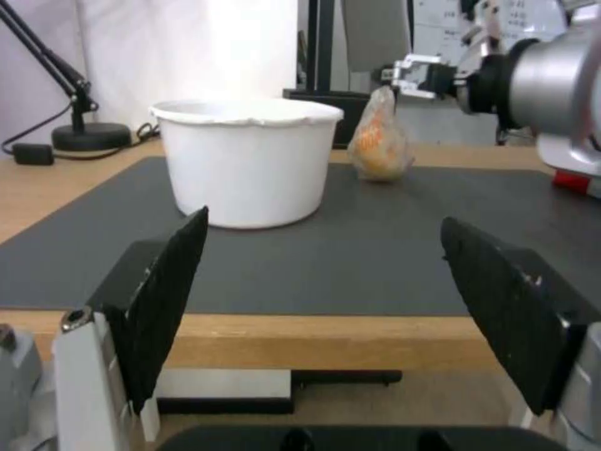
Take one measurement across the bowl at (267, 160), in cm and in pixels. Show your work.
True size: about 18.3 cm
Edges: (166, 158), (328, 162)
Apparent size = sqrt((328 - 166)^2 + (162 - 158)^2) = 162 px
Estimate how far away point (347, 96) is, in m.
0.701
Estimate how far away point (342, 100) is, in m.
0.687
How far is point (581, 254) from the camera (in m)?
0.327
